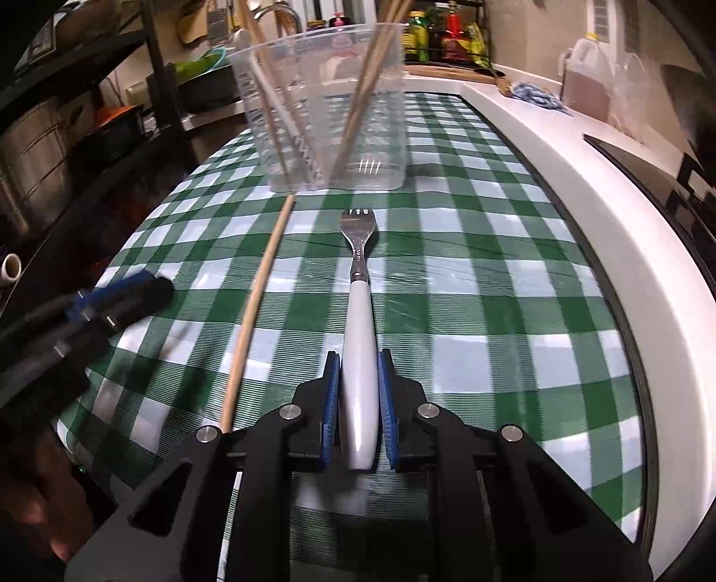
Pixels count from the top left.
Of point (178, 173) and point (513, 484), the one farther from the camera is point (178, 173).
From the lens, point (234, 332) is about 15.4 centimeters away.
Between point (344, 200) and point (220, 200), the distance is 14.7 centimeters.
In the depth comparison of point (220, 200) and point (272, 360), the closer one is point (272, 360).
When point (141, 180) and point (344, 200) are compared by distance to the camera, the closer is point (344, 200).
A straight line from point (234, 332) to point (178, 173) would be 89.6 centimeters long.
A straight line from point (513, 484) to point (272, 360) would be 12.6 centimeters long.
